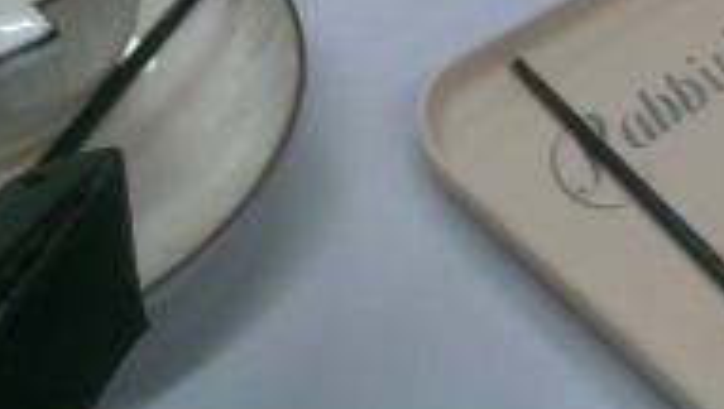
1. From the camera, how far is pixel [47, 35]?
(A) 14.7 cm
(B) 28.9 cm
(A) 14.7 cm
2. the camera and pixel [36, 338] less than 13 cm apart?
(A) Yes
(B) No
(A) Yes
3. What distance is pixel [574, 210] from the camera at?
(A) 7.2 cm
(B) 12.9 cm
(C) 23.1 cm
(C) 23.1 cm
